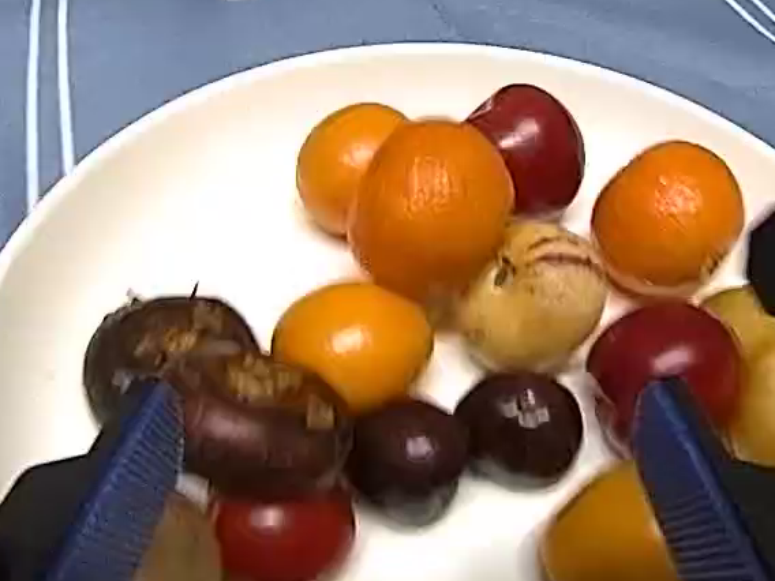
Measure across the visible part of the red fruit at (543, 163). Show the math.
Physical size ≈ 4.0 cm
Opposite edges: (504, 88), (566, 208)
Apparent size = √((566 - 504)² + (208 - 88)²) = 135 px
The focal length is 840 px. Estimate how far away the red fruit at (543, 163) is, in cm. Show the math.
Depth = focal length · physical size / apparent size = 840 · 4.0 / 135 = 24.9 cm
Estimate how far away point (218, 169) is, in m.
0.249
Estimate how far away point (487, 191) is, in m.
0.204
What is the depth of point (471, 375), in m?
0.219
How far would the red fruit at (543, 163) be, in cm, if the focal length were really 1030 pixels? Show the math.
Depth = focal length · physical size / apparent size = 1030 · 4.0 / 135 = 30.5 cm
